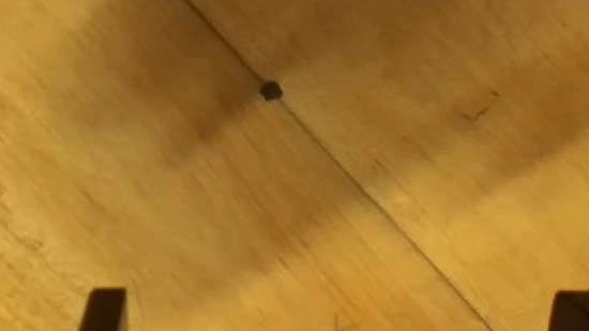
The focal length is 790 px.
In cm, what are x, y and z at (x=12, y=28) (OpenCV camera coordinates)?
(-7.8, -3.8, 21.1)

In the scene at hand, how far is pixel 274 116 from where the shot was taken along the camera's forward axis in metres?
0.224

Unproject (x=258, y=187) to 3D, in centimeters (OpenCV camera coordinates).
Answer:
(-1.1, 0.7, 23.1)

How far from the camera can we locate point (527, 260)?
0.245 m

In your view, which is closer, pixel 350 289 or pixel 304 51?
pixel 304 51

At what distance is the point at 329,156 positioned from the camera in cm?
23.0

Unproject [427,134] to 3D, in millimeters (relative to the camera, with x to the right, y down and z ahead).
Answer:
(37, -8, 229)

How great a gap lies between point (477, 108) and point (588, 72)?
30mm

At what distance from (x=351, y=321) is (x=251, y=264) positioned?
0.123ft

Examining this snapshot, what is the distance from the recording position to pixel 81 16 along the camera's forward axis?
21.1 centimetres

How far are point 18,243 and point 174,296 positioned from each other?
51 millimetres

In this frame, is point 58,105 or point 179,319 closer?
point 58,105

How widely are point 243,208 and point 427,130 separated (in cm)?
5.7

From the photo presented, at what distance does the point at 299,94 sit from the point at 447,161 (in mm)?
47

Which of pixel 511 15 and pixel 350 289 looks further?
pixel 350 289

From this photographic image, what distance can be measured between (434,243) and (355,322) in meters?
0.035

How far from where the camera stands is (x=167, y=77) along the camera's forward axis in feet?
0.716

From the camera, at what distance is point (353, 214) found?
0.236 metres

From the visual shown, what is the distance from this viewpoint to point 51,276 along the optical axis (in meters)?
0.237

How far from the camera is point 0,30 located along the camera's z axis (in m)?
0.211

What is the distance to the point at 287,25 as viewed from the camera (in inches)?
8.50
